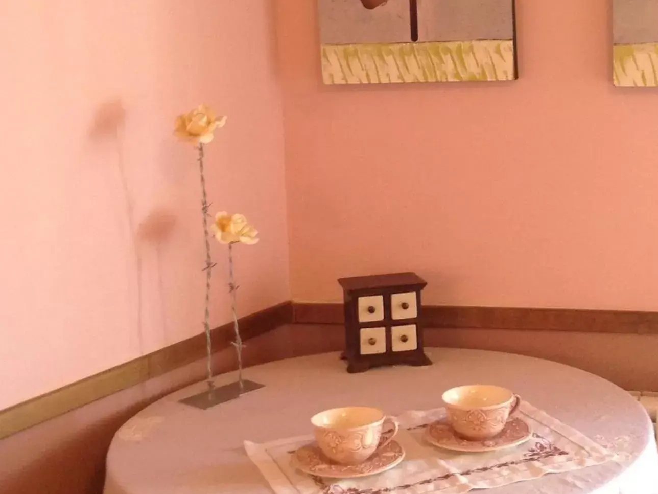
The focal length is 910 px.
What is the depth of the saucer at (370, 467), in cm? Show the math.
Edges: (293, 463), (403, 458)
Actual size: about 16.9 cm
Size in pixels = sqrt((403 - 293)^2 + (463 - 458)^2) = 110 px
Depth = focal length * actual size / size in pixels = 910 * 16.9 / 110 = 139.8 cm
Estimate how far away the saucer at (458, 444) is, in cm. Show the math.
Edges: (423, 436), (532, 433)
Actual size: about 17.6 cm
Size in pixels = sqrt((532 - 423)^2 + (436 - 433)^2) = 109 px
Depth = focal length * actual size / size in pixels = 910 * 17.6 / 109 = 146.9 cm
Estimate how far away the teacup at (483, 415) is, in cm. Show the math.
Edges: (441, 399), (516, 399)
Actual size: about 11.9 cm
Size in pixels = 516 - 441 = 75 px
Depth = focal length * actual size / size in pixels = 910 * 11.9 / 75 = 144.4 cm
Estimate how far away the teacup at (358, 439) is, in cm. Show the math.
Edges: (313, 432), (395, 432)
Actual size: about 12.4 cm
Size in pixels = 395 - 313 = 82 px
Depth = focal length * actual size / size in pixels = 910 * 12.4 / 82 = 137.6 cm
